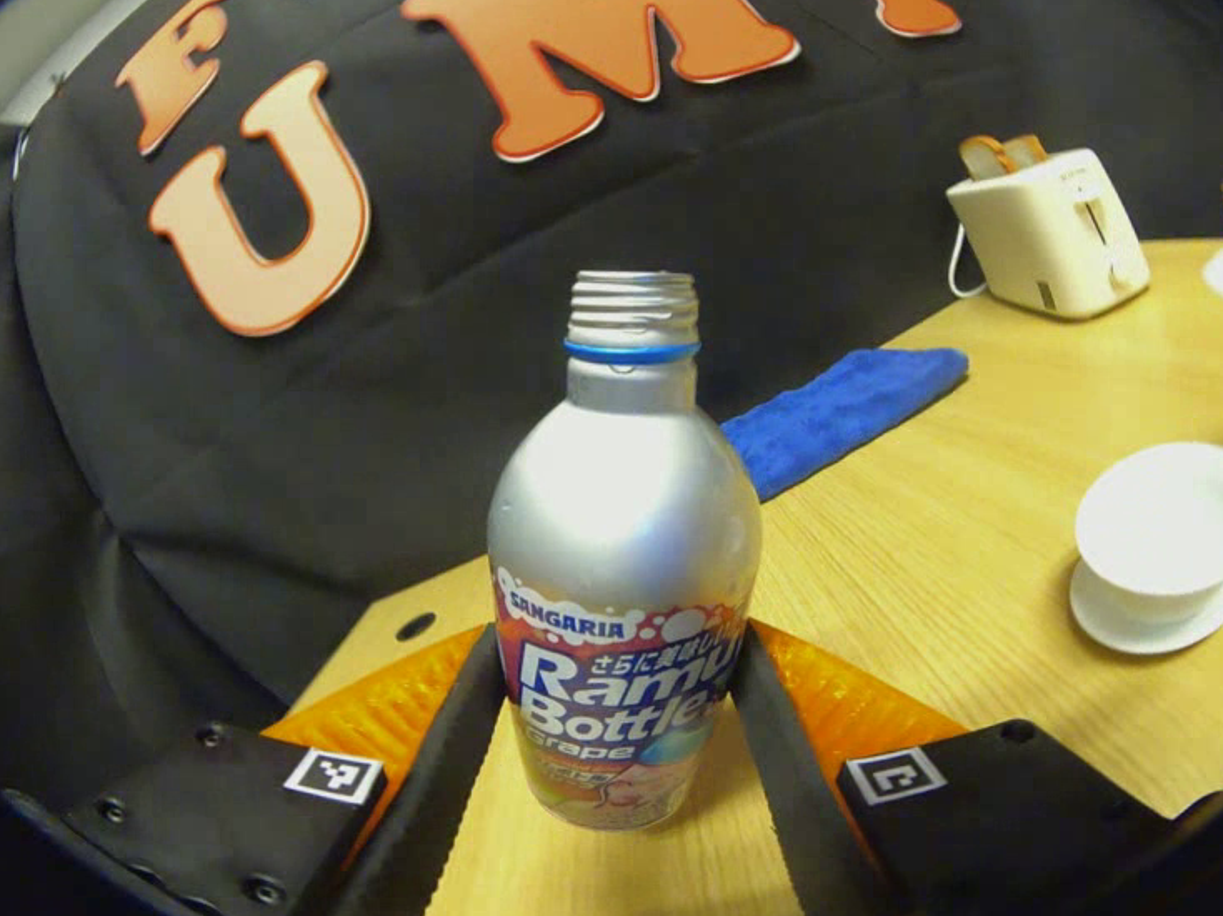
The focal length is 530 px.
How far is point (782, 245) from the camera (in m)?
0.48
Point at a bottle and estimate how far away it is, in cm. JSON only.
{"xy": [623, 555], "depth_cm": 9.2}
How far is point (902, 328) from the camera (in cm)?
52.3
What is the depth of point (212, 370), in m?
0.47
